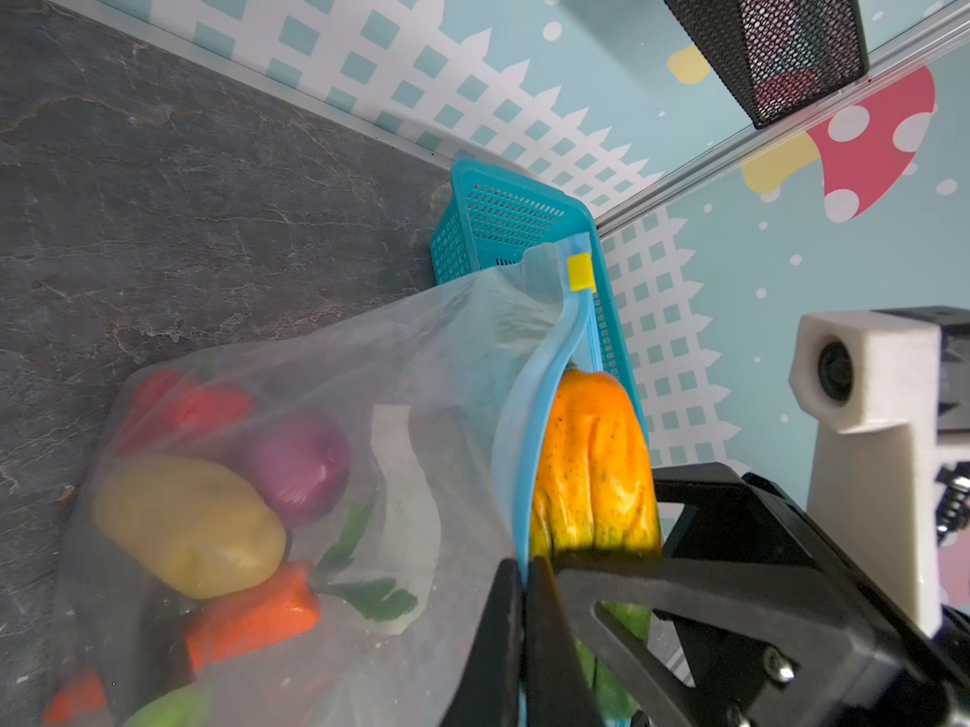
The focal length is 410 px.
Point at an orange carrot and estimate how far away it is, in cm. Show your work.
Position in the image: (271, 612)
Endpoints: (240, 590), (263, 647)
Apparent size = sqrt((263 - 240)^2 + (647 - 590)^2) = 61 px
Actual size ≈ 3.2 cm
Distance from the camera = focal length * actual size / apparent size = 410 * 3.2 / 61 = 21.5 cm
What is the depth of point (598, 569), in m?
0.119
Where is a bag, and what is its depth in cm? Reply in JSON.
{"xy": [251, 581], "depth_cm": 22.2}
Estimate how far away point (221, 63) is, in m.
0.393
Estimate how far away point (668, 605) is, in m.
0.114
